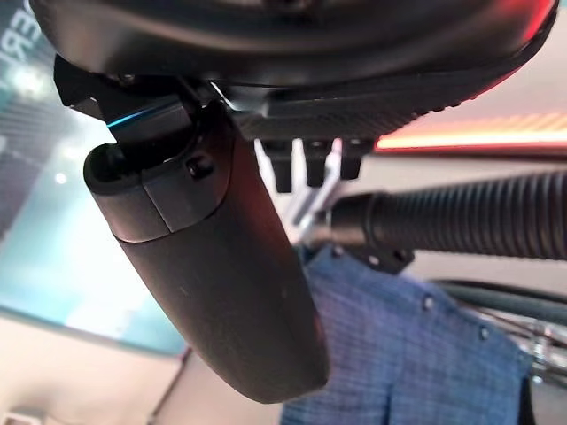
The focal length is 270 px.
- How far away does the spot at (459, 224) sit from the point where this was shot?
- 0.101 meters
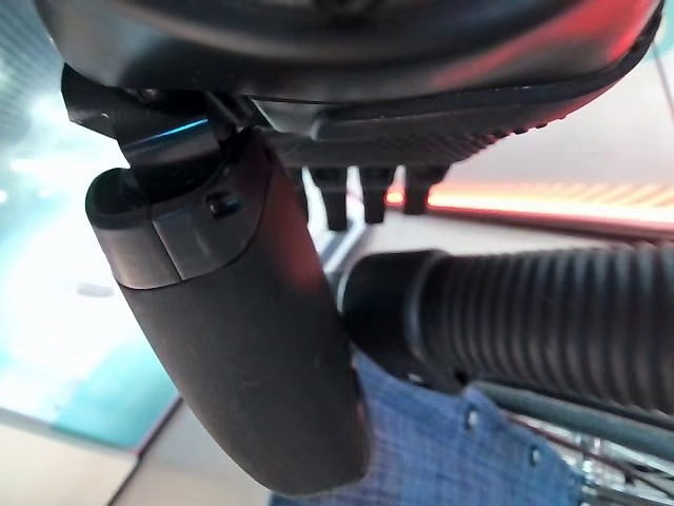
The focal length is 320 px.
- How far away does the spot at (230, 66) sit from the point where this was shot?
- 0.045 meters
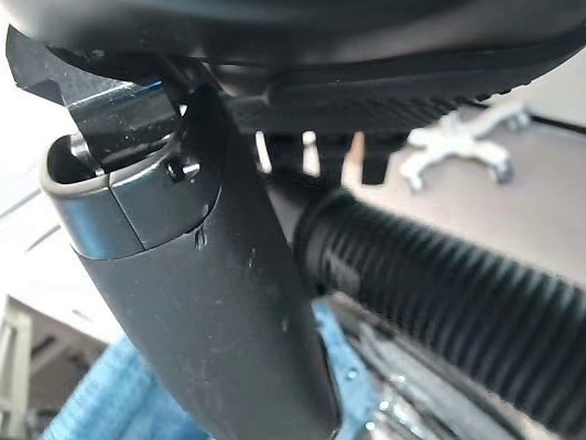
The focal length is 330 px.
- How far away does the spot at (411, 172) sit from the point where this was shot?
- 1.163 meters
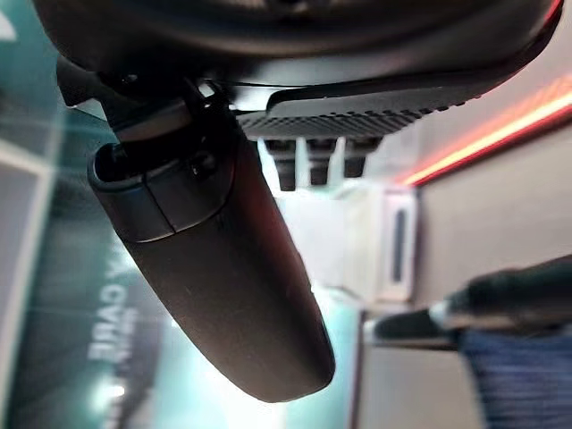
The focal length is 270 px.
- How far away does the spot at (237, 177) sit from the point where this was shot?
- 0.062 meters
